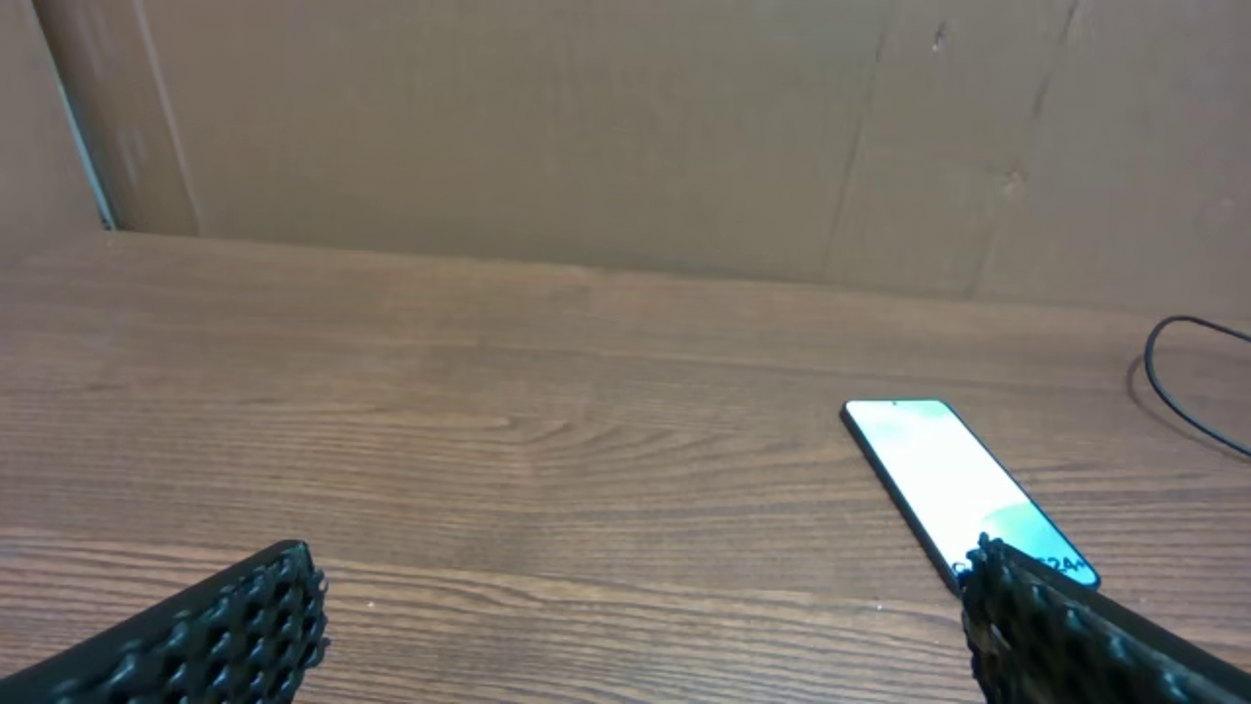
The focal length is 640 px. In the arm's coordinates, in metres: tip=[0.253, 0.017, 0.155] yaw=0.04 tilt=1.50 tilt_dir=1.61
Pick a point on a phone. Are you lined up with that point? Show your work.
Phone: at (958, 495)
Going straight down, the gripper lands: below the picture
Error right in the picture ≈ 0.196 m
Error up in the picture ≈ 0.199 m
Picture right, in the arm's axes = (cos(yaw), sin(yaw)) = (cos(0.04), sin(0.04)) = (0.999, 0.040)
Picture up, in the arm's axes = (-sin(yaw), cos(yaw)) = (-0.040, 0.999)
Move = error right × picture right + error up × picture up = 0.196 × (0.999, 0.040) + 0.199 × (-0.040, 0.999) = (0.188, 0.207) m
Goal = tip + move = (0.253, 0.017) + (0.188, 0.207) = (0.441, 0.224) m
Distance to move = √(0.188² + 0.207²) = 0.280 m
Lined up (within 0.02 m)? 0.280 ≥ 0.02, so no
